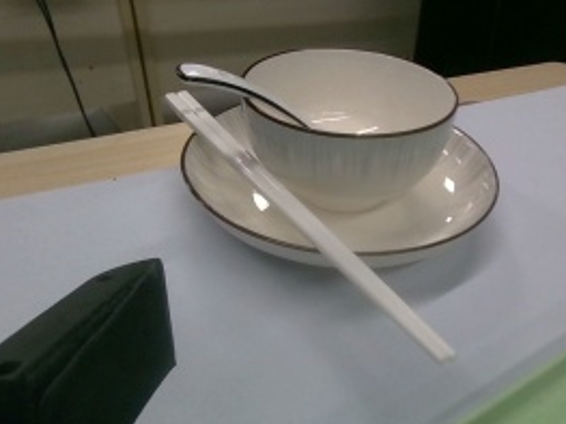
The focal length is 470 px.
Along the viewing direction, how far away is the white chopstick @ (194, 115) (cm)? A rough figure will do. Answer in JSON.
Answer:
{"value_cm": 28}
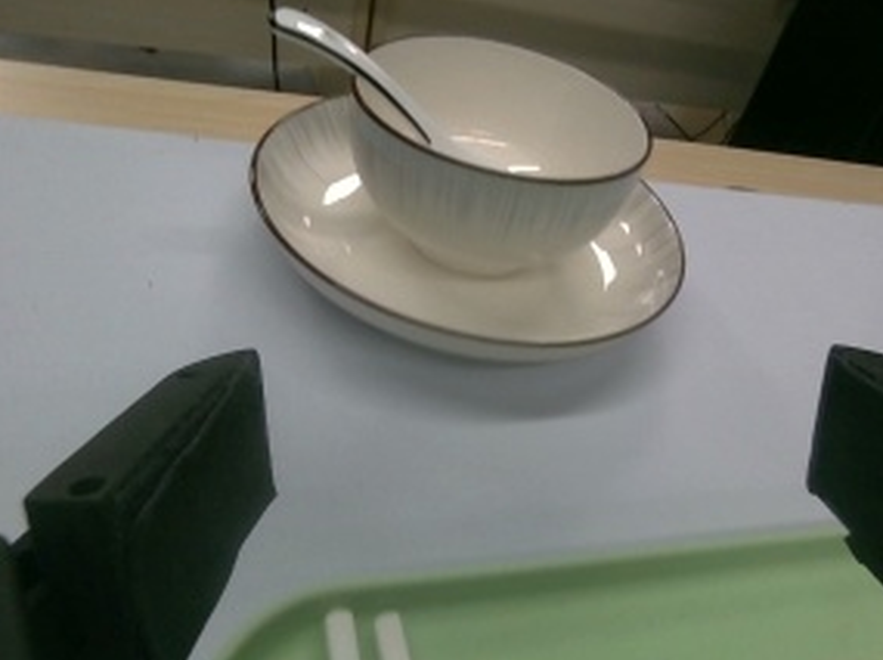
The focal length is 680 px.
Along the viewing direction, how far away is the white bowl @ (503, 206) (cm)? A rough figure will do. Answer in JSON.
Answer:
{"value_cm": 22}
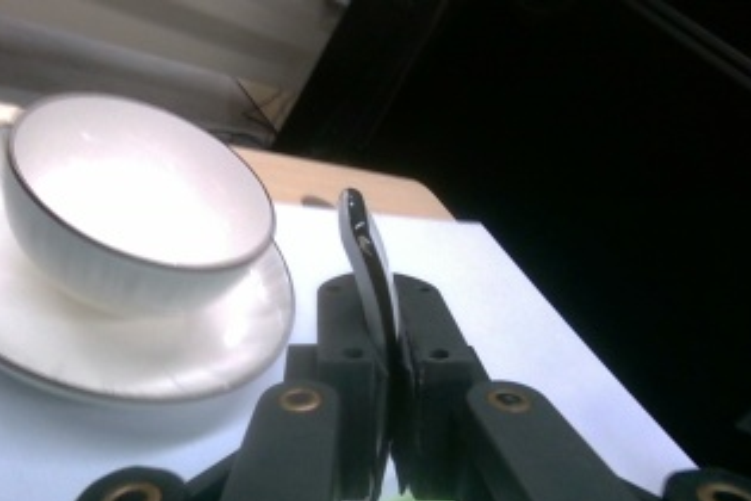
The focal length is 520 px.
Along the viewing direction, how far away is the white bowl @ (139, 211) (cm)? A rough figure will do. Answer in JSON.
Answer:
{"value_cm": 24}
